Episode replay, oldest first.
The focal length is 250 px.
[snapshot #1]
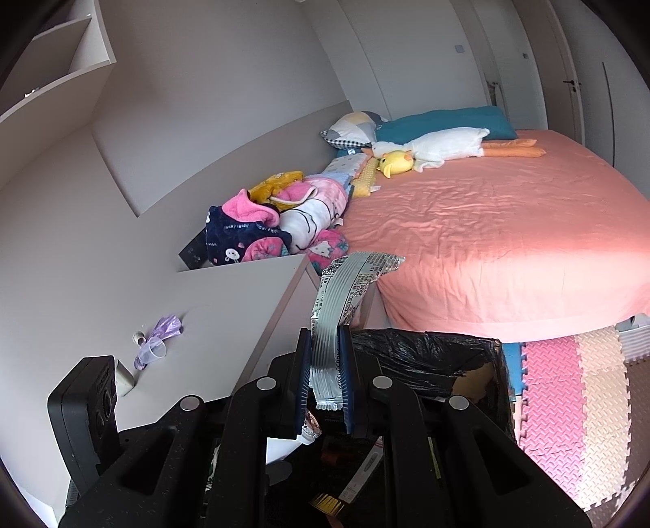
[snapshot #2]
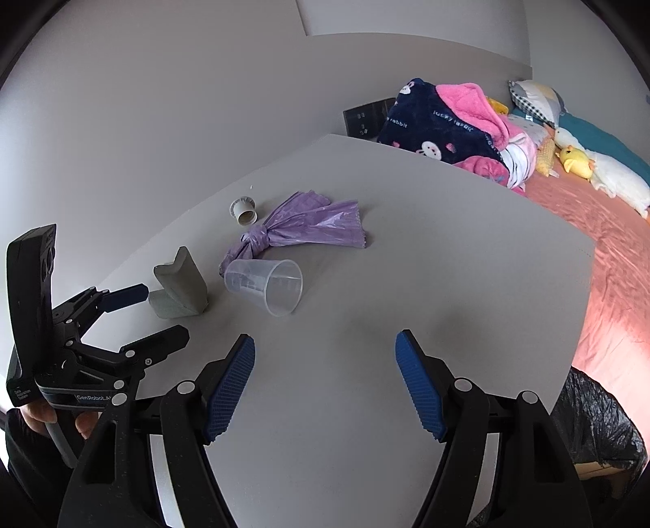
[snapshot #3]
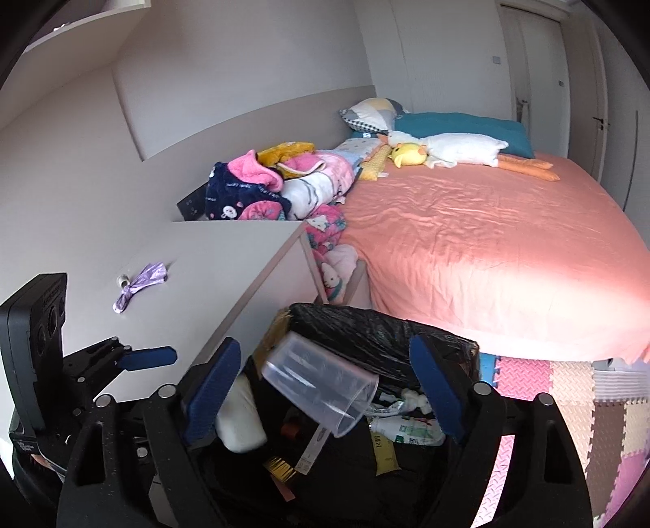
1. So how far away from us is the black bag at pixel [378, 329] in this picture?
361 mm
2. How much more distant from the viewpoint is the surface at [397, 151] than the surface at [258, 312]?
883 mm
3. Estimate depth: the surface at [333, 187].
914 mm
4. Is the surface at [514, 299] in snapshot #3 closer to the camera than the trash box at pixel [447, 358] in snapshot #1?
Nope
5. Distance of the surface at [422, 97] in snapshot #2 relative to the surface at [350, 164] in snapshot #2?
252 mm
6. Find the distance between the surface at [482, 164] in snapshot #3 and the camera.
1122 mm
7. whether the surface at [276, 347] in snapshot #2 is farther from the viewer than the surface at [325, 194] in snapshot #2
Nope
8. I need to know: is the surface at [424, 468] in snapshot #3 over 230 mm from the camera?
Yep
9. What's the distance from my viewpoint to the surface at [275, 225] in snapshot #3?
452 mm
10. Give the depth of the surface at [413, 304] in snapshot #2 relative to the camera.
173 mm
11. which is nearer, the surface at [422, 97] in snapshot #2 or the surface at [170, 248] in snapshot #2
The surface at [170, 248] in snapshot #2
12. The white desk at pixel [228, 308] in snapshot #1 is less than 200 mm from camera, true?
Nope
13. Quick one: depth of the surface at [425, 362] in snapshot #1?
341 mm
